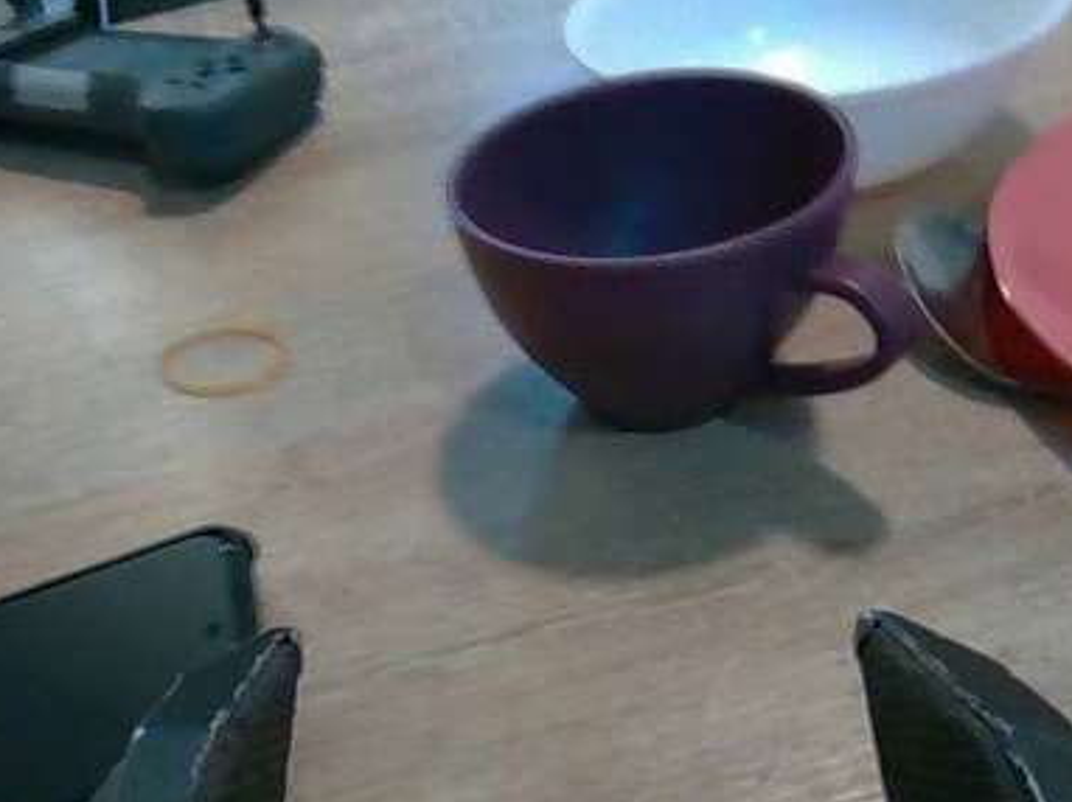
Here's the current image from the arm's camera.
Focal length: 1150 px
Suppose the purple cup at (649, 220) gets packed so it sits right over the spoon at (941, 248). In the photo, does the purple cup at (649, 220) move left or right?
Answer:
Right
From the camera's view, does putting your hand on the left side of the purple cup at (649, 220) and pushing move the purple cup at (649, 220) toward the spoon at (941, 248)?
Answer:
Yes
